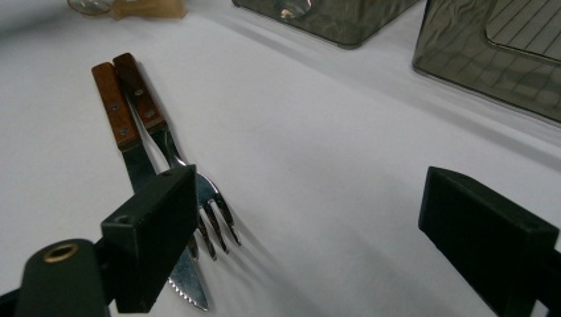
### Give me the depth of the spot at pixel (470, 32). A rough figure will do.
around 15cm

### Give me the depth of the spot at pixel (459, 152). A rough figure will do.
around 15cm

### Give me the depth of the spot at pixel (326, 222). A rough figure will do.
around 13cm

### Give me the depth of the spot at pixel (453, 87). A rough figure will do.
around 18cm

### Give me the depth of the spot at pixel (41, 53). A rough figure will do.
around 27cm

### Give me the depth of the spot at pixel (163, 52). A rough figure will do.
around 24cm

